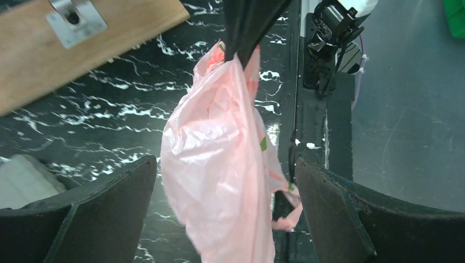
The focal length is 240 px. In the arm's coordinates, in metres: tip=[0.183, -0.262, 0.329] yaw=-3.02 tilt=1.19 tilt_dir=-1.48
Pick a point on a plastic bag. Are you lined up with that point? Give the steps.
Plastic bag: pixel (221, 172)
Going straight down, the gripper lands at: (224, 162)
Error right in the image: about -0.001 m
Error up in the image: about -0.006 m
Image right, in the arm's axes = (cos(yaw), sin(yaw)) = (cos(-3.02), sin(-3.02)) = (-0.993, -0.121)
Image up, in the arm's axes = (-sin(yaw), cos(yaw)) = (0.121, -0.993)
Move = error right * image right + error up * image up = -0.001 * (-0.993, -0.121) + (-0.006) * (0.121, -0.993) = (0.000, 0.006) m
Target = tip + move = (0.183, -0.262) + (0.000, 0.006) = (0.183, -0.256) m
Distance to move = sqrt(0.000^2 + 0.006^2) = 0.006 m
Lined up (within 0.02 m)? 0.006 < 0.02, so yes
